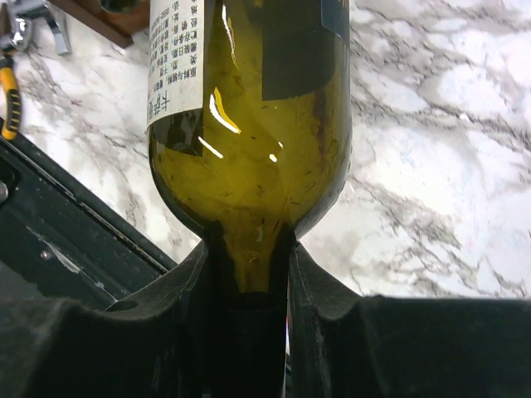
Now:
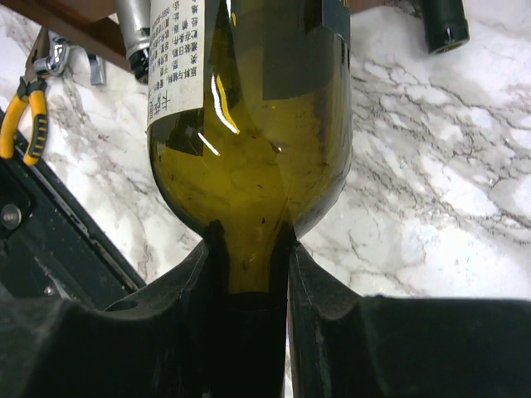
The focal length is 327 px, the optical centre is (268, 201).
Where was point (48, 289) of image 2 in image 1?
[44, 253]
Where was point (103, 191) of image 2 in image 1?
[83, 152]
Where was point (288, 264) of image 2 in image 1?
on the gripper
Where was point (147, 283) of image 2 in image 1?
[137, 228]
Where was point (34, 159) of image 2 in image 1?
[12, 133]
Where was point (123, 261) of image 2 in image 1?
[112, 216]
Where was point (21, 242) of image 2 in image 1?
[10, 215]
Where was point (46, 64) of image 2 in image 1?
[11, 40]
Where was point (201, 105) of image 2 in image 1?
moved
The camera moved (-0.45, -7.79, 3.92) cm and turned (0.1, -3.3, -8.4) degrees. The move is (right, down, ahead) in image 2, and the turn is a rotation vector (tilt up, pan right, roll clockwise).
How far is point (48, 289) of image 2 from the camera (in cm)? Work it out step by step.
In image 1: (44, 253)
Lens distortion: small
With the camera's turn undone = (44, 253) rotated by (-0.1, 3.3, 8.4) degrees = (66, 221)
Shift in y = 221 − 289 = -68 px
Pixels from centre = 221 − 201 = 20 px
Depth = (focal length × move down − pixels from centre × move ahead) / shift = (327 × (-7.79) − 20 × 3.92) / (-68) = (-2547.33 − 78.4) / (-68) = -2625.73 / (-68) = 38.6 cm
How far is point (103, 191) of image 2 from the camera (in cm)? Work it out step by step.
In image 1: (83, 152)
Lens distortion: small
With the camera's turn undone = (83, 152) rotated by (-0.1, 3.3, 8.4) degrees = (116, 130)
Shift in y = 130 − 191 = -61 px
Pixels from centre = 130 − 201 = -71 px
Depth = (focal length × move down − pixels from centre × move ahead) / shift = (327 × (-7.79) − (-71) × 3.92) / (-61) = (-2547.33 − (-278.32)) / (-61) = -2269.01 / (-61) = 37.2 cm
